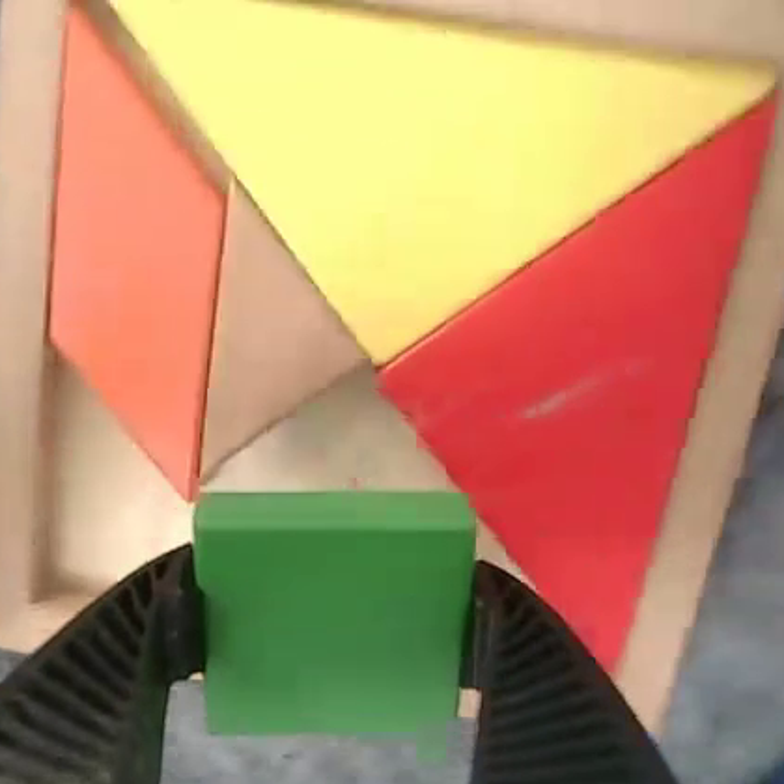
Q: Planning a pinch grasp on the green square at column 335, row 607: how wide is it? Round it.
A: 0.04 m
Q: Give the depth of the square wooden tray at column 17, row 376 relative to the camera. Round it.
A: 0.14 m
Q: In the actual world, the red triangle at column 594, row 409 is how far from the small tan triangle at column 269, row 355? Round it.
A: 0.05 m
